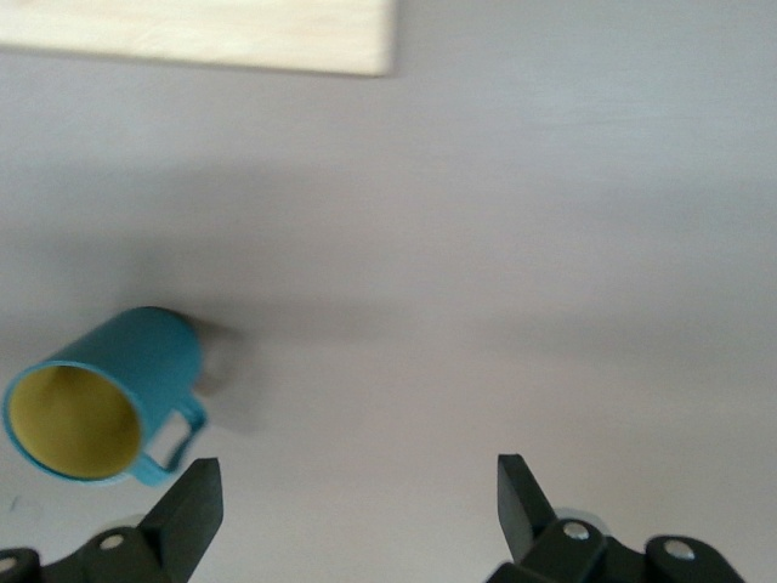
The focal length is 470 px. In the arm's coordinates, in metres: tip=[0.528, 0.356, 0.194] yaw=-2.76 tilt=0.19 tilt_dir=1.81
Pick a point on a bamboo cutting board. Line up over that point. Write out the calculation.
Bamboo cutting board: pixel (308, 35)
Spot straight below the gripper: (380, 300)
Error right in the image: about -0.040 m
Error up in the image: about 0.171 m
Image right, in the arm's axes = (cos(yaw), sin(yaw)) = (cos(-2.76), sin(-2.76)) = (-0.928, -0.372)
Image up, in the arm's axes = (-sin(yaw), cos(yaw)) = (0.372, -0.928)
Move = error right * image right + error up * image up = -0.040 * (-0.928, -0.372) + 0.171 * (0.372, -0.928) = (0.101, -0.144) m
Goal = tip + move = (0.528, 0.356) + (0.101, -0.144) = (0.629, 0.212) m
Distance to move = sqrt(0.101^2 + (-0.144)^2) = 0.176 m
Lined up before the move (within 0.02 m)? 0.176 >= 0.02, so no
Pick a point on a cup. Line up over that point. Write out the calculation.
Cup: pixel (85, 412)
Spot straight below the gripper: (380, 300)
Error right in the image: about -0.195 m
Error up in the image: about -0.060 m
Image right, in the arm's axes = (cos(yaw), sin(yaw)) = (cos(-2.76), sin(-2.76)) = (-0.928, -0.372)
Image up, in the arm's axes = (-sin(yaw), cos(yaw)) = (0.372, -0.928)
Move = error right * image right + error up * image up = -0.195 * (-0.928, -0.372) + (-0.060) * (0.372, -0.928) = (0.159, 0.128) m
Goal = tip + move = (0.528, 0.356) + (0.159, 0.128) = (0.687, 0.484) m
Distance to move = sqrt(0.159^2 + 0.128^2) = 0.204 m
Lined up before the move (within 0.02 m)? 0.204 >= 0.02, so no
